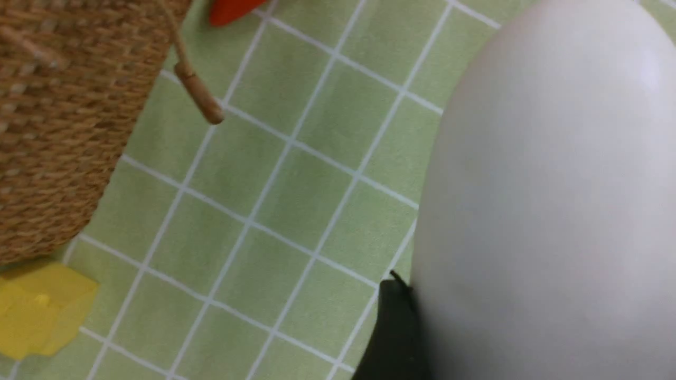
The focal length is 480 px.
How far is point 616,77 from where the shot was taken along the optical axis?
76 millimetres

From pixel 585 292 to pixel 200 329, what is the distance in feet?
0.742

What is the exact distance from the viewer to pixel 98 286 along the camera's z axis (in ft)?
0.852

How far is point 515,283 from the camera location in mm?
81

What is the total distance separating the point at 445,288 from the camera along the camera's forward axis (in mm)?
92

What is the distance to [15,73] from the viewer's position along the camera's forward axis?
14.9cm

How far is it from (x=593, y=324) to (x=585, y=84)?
0.127ft

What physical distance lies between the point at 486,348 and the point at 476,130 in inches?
1.55

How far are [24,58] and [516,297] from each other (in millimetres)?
157

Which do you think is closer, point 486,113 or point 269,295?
point 486,113

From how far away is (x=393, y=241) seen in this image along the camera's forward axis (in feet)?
0.817

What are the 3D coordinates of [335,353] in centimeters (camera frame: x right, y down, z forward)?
(-0.2, 8.5, 25.9)

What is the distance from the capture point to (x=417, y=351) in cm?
8.3

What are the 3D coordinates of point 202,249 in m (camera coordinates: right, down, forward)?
(-0.074, 0.029, 0.256)

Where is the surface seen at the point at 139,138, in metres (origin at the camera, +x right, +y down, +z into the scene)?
(-0.104, -0.030, 0.249)

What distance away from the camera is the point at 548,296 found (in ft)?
0.257

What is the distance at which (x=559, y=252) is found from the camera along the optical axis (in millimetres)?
77

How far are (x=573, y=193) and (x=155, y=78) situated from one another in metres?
0.215

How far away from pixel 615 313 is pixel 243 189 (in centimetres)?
20.0

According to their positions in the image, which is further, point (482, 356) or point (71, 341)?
point (71, 341)

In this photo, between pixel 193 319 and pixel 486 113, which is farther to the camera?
pixel 193 319

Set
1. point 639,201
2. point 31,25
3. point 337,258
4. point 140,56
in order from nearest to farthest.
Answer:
point 639,201, point 31,25, point 140,56, point 337,258

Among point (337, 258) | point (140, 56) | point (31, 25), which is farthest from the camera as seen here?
point (337, 258)
